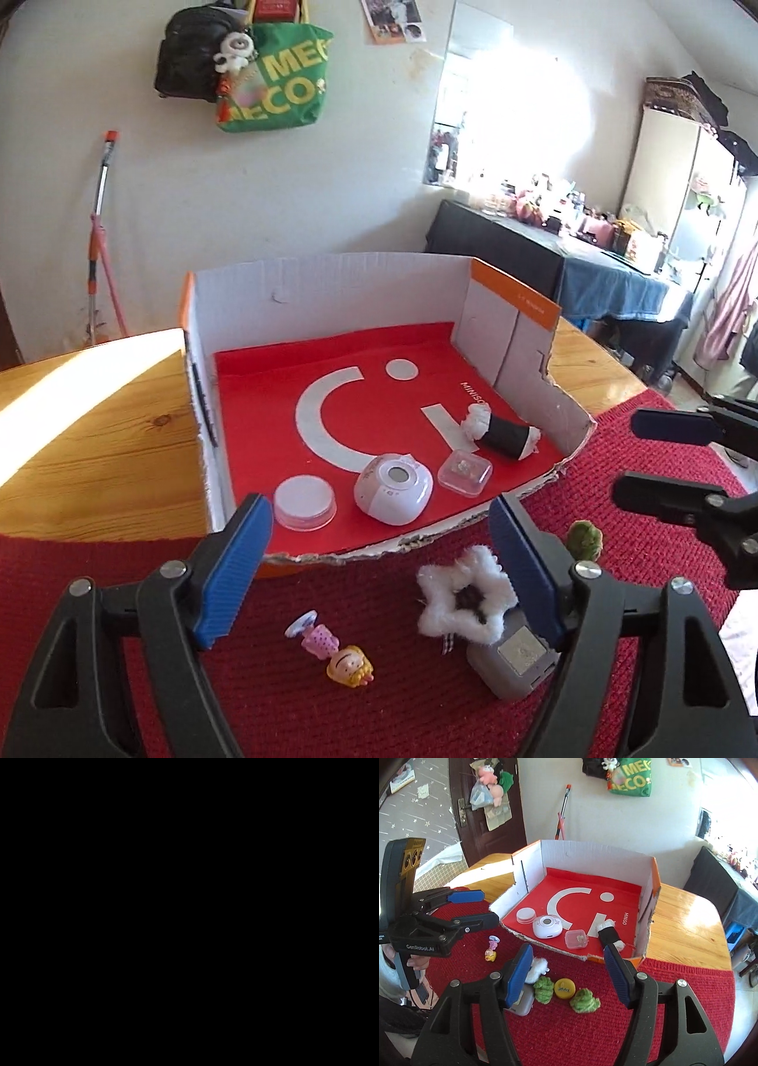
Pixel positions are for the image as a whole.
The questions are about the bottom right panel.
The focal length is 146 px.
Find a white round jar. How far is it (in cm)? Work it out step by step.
Pixel: (525, 915)
Edge pixels: (515, 916), (536, 914)
Span in pixels = sqrt((536 - 515)^2 + (916 - 914)^2) = 21 px
Physical span ≈ 4.0 cm
Depth = focal length * physical span / span in pixels = 146 * 4.0 / 21 = 27.8 cm
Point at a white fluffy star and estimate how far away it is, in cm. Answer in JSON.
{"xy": [538, 968], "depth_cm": 19.0}
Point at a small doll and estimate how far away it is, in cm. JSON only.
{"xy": [491, 948], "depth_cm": 22.9}
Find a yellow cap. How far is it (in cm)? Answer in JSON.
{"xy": [565, 988], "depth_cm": 18.0}
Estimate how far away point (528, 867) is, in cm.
31.5
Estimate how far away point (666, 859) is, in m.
0.936
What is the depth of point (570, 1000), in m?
0.175
